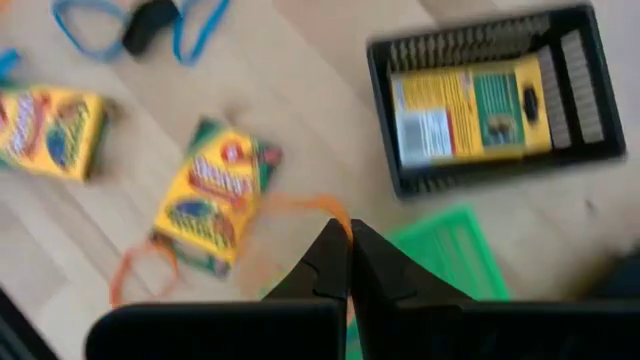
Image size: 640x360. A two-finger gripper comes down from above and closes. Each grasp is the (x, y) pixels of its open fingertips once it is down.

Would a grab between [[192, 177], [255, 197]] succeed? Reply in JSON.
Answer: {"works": false, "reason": "too_narrow"}

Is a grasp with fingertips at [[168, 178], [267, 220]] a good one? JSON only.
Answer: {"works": true}

